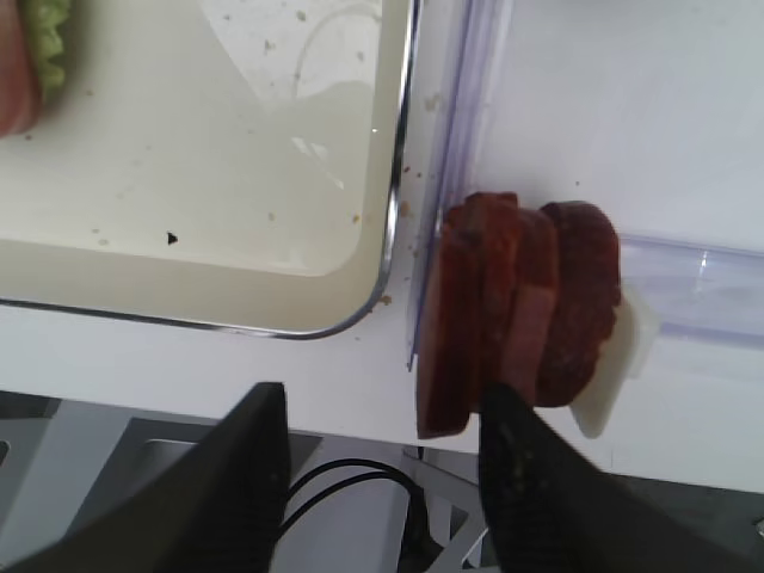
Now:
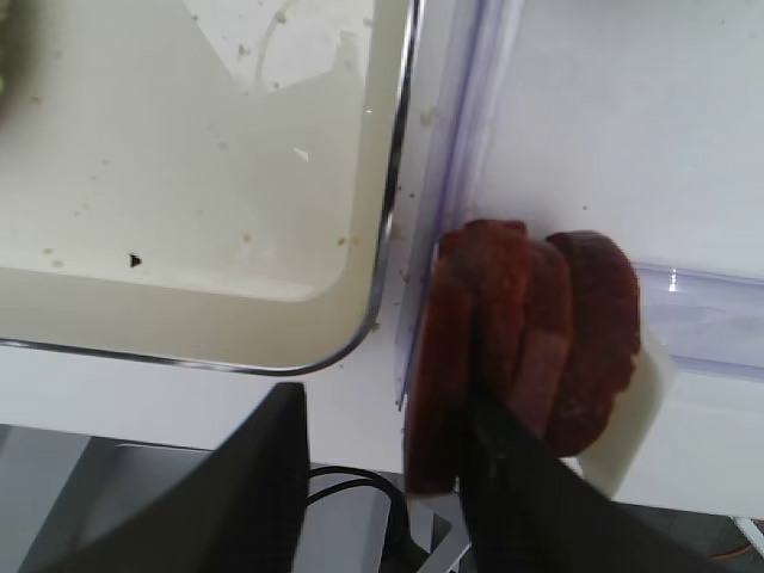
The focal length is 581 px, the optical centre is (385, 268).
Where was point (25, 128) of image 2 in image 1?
[77, 118]
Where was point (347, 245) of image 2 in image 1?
[361, 222]
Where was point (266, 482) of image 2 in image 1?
on the gripper
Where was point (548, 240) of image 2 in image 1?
[541, 209]
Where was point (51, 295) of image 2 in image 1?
[97, 269]
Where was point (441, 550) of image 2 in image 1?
[456, 540]
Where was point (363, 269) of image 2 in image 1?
[375, 244]
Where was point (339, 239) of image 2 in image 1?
[353, 216]
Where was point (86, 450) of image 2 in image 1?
[121, 439]
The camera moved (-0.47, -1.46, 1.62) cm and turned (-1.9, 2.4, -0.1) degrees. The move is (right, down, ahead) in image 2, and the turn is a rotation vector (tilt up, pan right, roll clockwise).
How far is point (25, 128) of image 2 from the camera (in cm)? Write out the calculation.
Match in image 1: (77, 118)
Lens distortion: small
Corrected for the turn = (77, 118) rotated by (1.9, -2.4, 0.1) degrees = (42, 93)
Shift in y = 93 - 128 = -35 px
Pixels from centre = 93 - 268 = -175 px
Depth = (focal length × move down - pixels from centre × move ahead) / shift = (581 × (-1.46) - (-175) × 1.62) / (-35) = (-848.26 - (-283.5)) / (-35) = -564.76 / (-35) = 16.1 cm
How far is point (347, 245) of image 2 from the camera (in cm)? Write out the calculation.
Match in image 1: (361, 222)
Lens distortion: small
Corrected for the turn = (361, 222) rotated by (1.9, -2.4, 0.1) degrees = (337, 202)
Shift in y = 202 - 245 = -43 px
Pixels from centre = 202 - 268 = -66 px
Depth = (focal length × move down - pixels from centre × move ahead) / shift = (581 × (-1.46) - (-66) × 1.62) / (-43) = (-848.26 - (-106.92)) / (-43) = -741.34 / (-43) = 17.2 cm
